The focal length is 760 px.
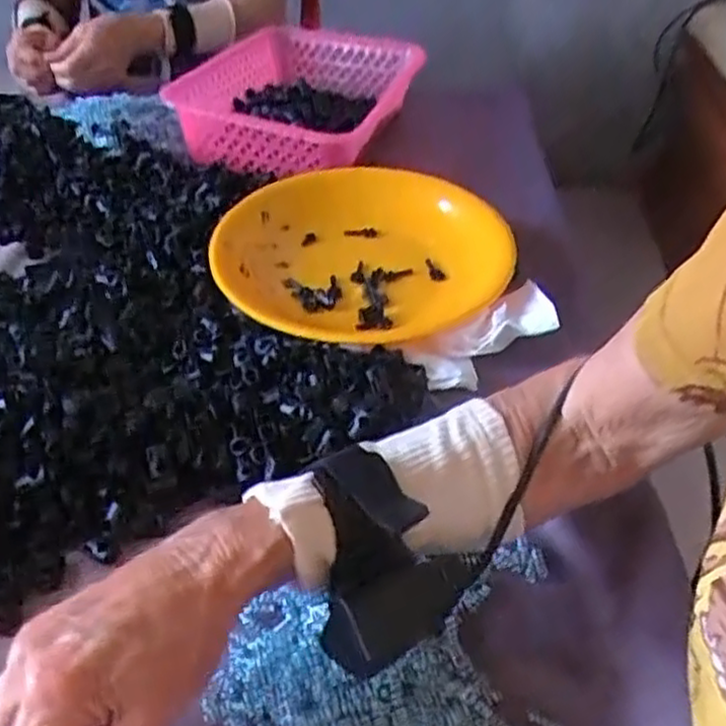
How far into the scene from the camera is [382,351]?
544 mm

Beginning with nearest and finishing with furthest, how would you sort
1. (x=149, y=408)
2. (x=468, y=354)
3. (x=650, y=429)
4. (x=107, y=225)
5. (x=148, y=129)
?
(x=650, y=429) < (x=149, y=408) < (x=468, y=354) < (x=107, y=225) < (x=148, y=129)

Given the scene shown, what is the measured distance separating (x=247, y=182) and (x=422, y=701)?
1.799 ft

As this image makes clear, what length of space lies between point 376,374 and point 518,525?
169mm

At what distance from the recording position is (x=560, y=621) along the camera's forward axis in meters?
0.413

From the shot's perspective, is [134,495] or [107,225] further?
[107,225]

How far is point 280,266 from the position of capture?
0.660 m

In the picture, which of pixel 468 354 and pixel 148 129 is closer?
pixel 468 354

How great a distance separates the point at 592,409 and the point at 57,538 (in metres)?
0.295

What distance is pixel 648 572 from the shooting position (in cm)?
41.2

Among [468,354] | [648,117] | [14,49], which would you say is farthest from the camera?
[648,117]

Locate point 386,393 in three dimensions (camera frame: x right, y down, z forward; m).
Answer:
(0.016, 0.021, 0.507)

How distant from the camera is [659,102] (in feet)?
5.736

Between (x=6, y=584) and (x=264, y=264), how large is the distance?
1.118 feet

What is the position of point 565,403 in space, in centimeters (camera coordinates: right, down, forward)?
(10.0, 2.0, 37.5)

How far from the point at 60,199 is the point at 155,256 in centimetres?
14.7

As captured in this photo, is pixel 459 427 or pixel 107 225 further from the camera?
pixel 107 225

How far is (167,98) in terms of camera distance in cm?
78.3

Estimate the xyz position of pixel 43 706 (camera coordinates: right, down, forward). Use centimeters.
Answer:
(-10.9, 11.7, 25.8)

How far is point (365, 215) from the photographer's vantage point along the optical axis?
0.717 m

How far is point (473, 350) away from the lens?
1.848 ft

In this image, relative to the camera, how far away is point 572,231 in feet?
5.728

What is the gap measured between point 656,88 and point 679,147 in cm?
15.8
